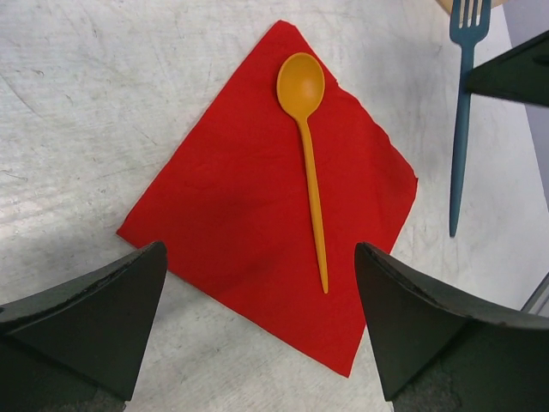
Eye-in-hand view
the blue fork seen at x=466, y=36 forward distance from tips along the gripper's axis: 145 millimetres
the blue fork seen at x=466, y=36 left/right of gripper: right
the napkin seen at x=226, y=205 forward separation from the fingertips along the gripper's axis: 58 millimetres
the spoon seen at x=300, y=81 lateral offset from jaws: right: 23 millimetres
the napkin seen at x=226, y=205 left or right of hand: left
